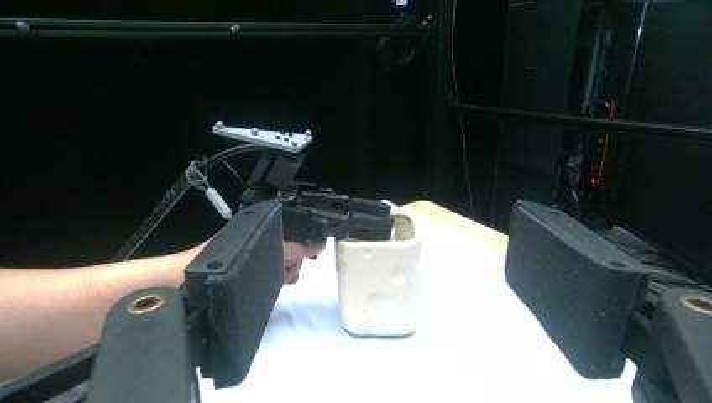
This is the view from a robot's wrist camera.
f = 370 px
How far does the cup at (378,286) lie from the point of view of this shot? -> 33.7 centimetres
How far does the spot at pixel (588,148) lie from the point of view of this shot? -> 192.9 centimetres
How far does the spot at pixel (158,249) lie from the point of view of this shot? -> 111.5 centimetres
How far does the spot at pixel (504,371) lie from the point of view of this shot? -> 31.9 centimetres
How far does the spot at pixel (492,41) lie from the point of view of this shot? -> 139.5 centimetres
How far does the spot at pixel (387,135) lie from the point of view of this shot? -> 150.8 centimetres
